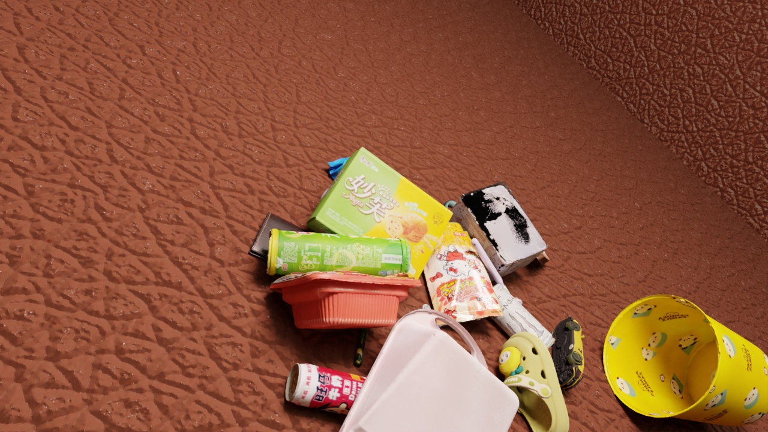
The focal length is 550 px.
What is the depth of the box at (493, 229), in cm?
118.2
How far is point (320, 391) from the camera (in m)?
0.714
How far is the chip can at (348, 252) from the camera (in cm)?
85.6
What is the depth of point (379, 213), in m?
0.924
